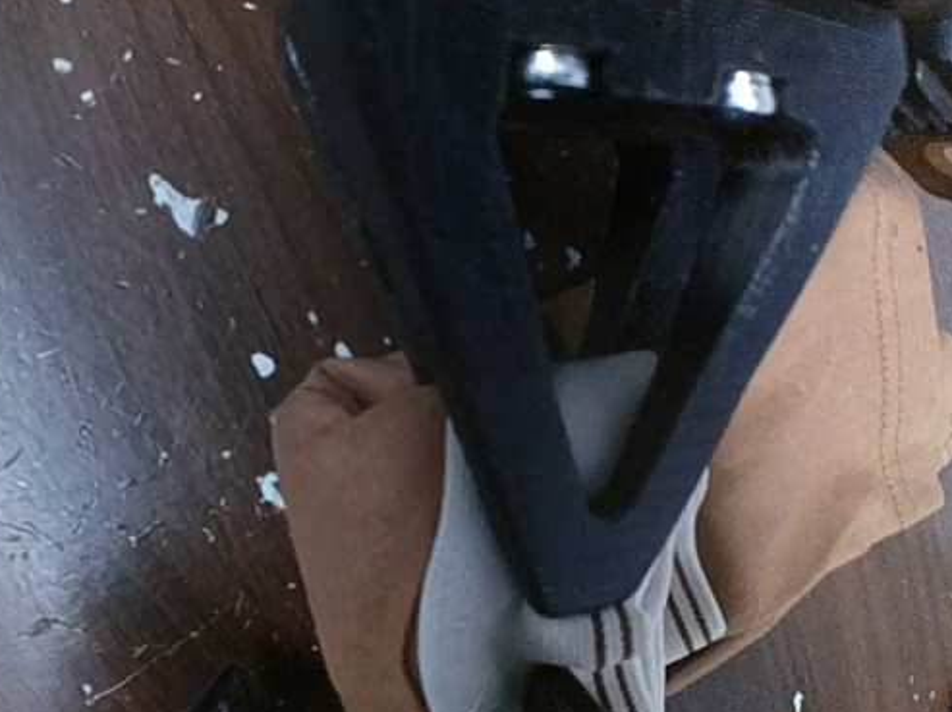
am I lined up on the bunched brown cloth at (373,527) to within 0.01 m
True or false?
false
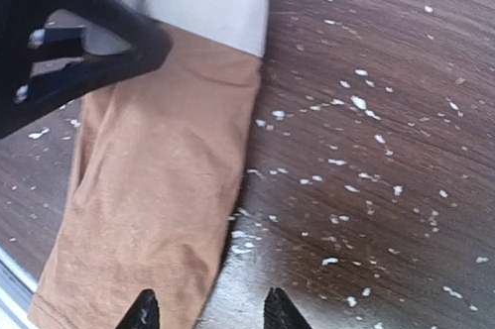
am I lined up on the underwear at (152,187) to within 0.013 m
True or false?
false
